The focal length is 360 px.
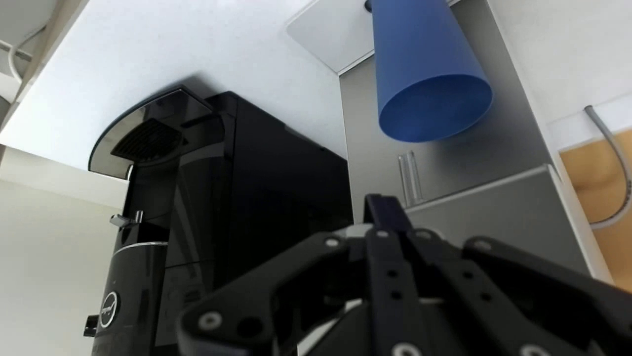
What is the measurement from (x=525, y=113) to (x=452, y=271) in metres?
0.24

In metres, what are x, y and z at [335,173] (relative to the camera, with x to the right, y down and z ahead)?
(0.031, -0.011, 0.643)

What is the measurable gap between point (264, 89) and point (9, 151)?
25.92 inches

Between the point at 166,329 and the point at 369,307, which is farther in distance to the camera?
the point at 166,329

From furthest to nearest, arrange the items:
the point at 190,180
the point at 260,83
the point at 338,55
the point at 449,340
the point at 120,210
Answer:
the point at 120,210
the point at 260,83
the point at 190,180
the point at 338,55
the point at 449,340

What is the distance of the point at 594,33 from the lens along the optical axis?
0.44 metres

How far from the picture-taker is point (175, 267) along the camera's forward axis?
15.71 inches

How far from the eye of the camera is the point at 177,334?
0.259 feet

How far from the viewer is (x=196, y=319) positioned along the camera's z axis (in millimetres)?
86

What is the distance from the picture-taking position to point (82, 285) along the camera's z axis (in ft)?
3.15

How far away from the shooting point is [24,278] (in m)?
0.88

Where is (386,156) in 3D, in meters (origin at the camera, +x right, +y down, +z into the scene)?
(0.070, -0.023, 0.367)

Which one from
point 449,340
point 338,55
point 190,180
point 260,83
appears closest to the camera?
point 449,340

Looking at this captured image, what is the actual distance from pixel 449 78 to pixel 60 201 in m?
1.06

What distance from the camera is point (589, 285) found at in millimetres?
100

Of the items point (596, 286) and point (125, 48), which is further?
point (125, 48)

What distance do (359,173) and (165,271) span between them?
0.789ft

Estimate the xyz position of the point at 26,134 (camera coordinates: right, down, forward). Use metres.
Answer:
(-0.450, -0.070, 0.562)

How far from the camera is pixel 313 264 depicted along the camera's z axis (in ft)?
0.35

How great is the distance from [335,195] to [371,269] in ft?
1.71

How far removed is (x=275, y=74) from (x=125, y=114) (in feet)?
0.67

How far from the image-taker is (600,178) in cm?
54.4

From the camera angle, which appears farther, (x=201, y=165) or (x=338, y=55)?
(x=201, y=165)
